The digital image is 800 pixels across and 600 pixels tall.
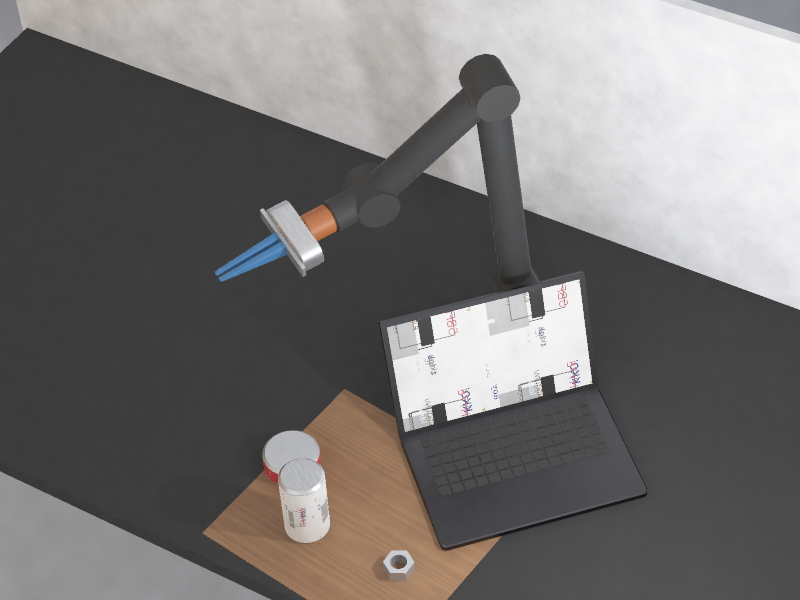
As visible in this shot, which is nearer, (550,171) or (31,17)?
(550,171)

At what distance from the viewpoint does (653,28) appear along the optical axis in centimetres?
279.7

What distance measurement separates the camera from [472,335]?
284.3 centimetres

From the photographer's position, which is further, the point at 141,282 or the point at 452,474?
the point at 141,282

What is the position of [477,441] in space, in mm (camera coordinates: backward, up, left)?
(-2867, -211, -116)

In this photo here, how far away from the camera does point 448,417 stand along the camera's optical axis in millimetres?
2884

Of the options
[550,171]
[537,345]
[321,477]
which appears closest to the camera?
[321,477]

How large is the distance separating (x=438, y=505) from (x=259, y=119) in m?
0.913

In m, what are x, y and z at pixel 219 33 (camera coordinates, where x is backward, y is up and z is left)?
(-3.313, 0.460, 0.311)

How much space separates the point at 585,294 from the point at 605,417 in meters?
0.189

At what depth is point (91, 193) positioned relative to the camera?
328.1 centimetres

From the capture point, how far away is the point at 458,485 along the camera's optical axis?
281.3 cm

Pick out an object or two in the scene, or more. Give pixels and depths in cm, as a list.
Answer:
- nut (395,559): 273.2 cm
- laptop (506,412): 290.4 cm

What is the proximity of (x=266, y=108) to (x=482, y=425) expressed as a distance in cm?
81.0

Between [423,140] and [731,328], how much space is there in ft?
2.137

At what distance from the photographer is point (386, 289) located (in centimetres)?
310.2

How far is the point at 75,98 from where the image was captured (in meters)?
3.449

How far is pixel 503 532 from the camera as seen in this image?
2.758 m
